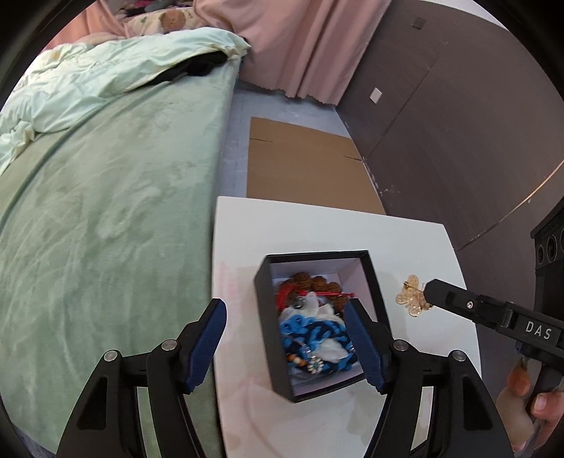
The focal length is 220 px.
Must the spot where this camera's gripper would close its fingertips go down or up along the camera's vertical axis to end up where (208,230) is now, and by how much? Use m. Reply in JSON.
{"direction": "up", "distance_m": 0.051}

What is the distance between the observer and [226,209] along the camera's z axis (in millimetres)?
243

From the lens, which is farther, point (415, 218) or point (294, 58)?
point (294, 58)

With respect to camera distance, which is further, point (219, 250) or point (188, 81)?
point (188, 81)

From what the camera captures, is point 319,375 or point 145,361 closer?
point 145,361

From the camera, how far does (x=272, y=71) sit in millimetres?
1108

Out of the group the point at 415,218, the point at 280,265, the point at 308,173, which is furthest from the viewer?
the point at 308,173

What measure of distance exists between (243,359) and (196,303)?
6.9cm

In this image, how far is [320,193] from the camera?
94.3 centimetres

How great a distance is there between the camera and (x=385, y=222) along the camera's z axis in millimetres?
314

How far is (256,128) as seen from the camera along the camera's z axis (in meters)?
1.058

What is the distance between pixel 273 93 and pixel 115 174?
1529 mm

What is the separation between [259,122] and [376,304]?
1.214 m

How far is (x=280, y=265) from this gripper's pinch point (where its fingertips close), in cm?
5.6

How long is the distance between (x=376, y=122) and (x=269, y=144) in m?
0.640

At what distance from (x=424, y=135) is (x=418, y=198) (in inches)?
11.65

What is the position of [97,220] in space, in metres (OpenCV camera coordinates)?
(-0.222, -0.030, 0.187)

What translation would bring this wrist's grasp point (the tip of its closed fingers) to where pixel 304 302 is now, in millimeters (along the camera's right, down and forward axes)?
(18, 15, 52)

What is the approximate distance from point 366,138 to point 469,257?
0.912 m

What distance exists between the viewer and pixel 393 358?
0.067m

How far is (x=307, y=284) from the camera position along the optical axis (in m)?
0.207

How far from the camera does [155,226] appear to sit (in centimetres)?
21.1

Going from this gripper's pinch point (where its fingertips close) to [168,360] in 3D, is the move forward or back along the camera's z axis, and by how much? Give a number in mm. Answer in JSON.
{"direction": "back", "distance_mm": 67}

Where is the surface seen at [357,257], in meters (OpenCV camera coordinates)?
(0.071, 0.012, 0.201)

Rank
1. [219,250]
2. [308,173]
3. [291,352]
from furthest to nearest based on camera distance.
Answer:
[308,173] > [219,250] > [291,352]

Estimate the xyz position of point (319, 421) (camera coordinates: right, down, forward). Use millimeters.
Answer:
(36, 174, 159)

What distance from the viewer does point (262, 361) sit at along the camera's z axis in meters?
0.178
